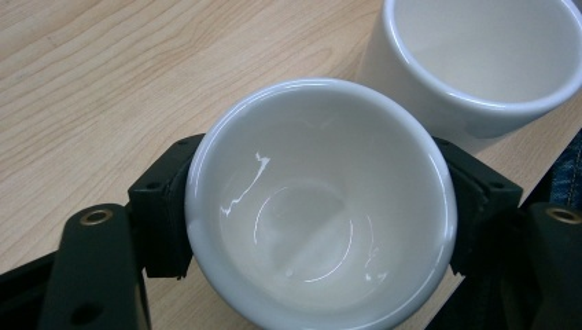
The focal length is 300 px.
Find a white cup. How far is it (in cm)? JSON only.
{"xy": [321, 206], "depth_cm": 11.2}
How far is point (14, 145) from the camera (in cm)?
14.5
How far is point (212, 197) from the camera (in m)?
0.088
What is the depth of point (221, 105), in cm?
15.6
